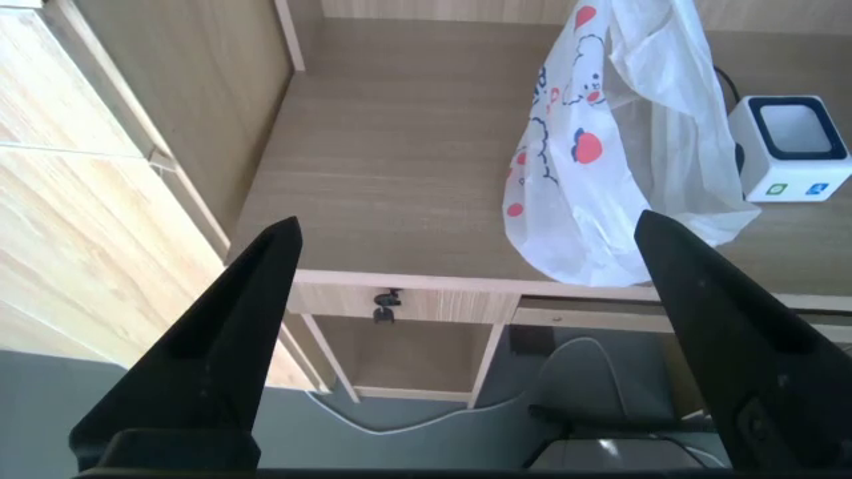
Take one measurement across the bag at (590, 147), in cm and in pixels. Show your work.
Real size ≈ 24.0 cm
Endpoints: (510, 172), (722, 107)
Size in the image = √((722 - 510)² + (172 - 107)²) = 222 px
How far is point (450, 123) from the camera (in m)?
0.582
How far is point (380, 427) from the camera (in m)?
1.059
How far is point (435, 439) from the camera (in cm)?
104.5
